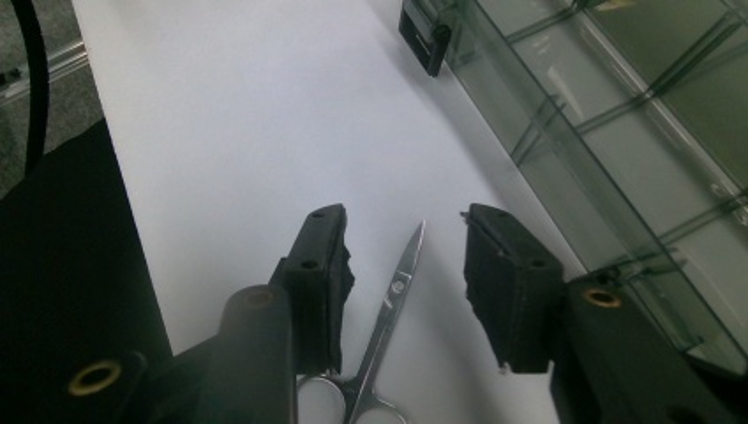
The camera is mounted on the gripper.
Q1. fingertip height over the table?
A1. 1.1 in

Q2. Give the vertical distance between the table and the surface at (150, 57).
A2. 0.0 in

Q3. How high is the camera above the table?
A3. 5.4 in

